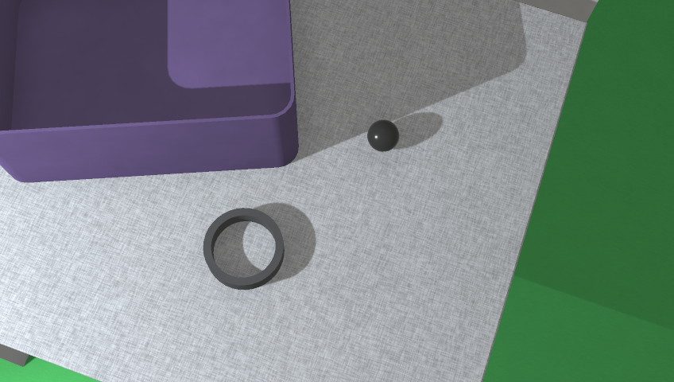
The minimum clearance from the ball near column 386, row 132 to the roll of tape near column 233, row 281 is 154 mm.
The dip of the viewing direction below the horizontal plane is 71 deg.
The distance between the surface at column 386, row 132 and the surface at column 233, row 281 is 257 mm.
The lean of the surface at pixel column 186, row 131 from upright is 0 deg.
